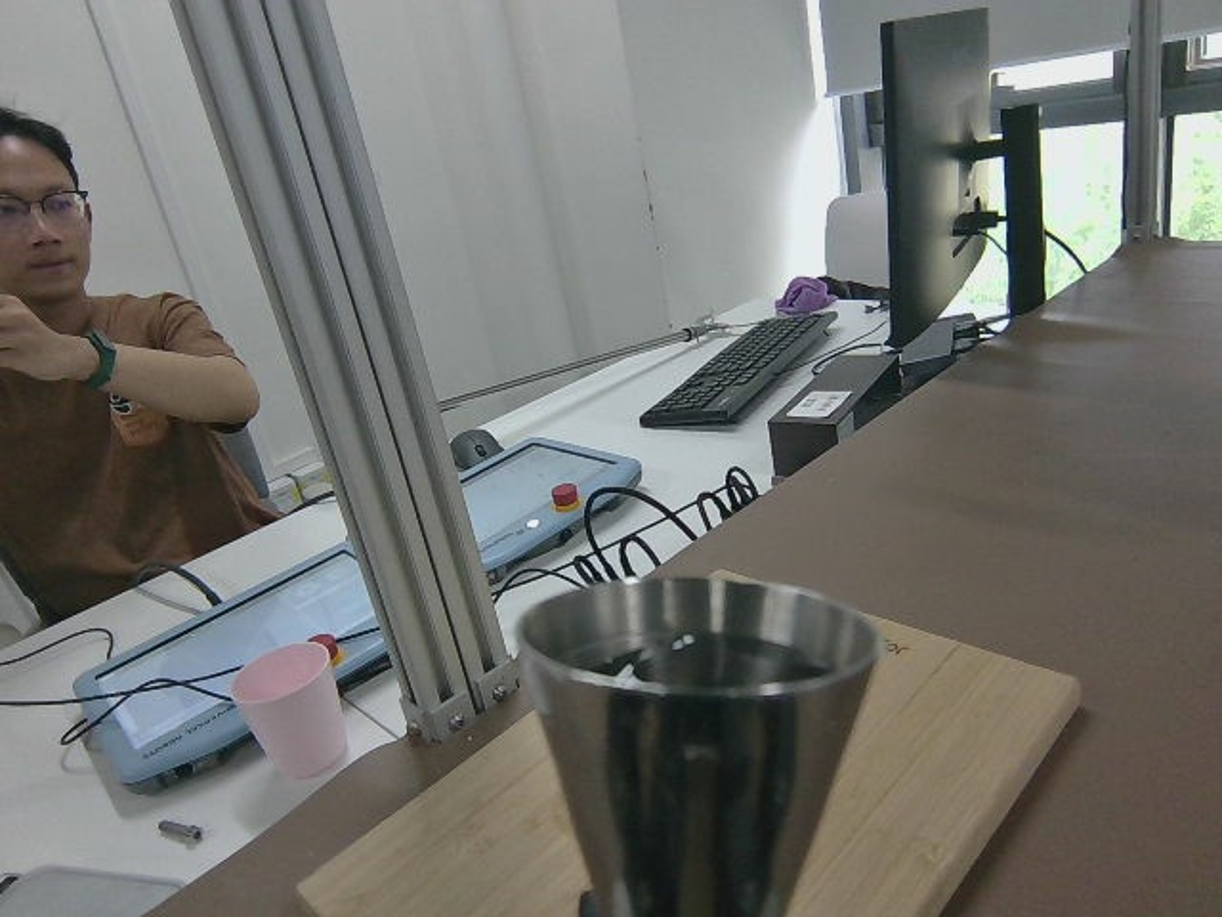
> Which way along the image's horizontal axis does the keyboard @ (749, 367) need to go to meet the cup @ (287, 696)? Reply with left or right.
left
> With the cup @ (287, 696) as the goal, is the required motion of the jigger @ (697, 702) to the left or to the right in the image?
left
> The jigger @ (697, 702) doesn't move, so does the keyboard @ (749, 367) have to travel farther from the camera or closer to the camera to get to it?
closer
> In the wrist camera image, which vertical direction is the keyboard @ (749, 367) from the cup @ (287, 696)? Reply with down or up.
up
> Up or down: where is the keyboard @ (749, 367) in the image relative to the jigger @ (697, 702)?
up
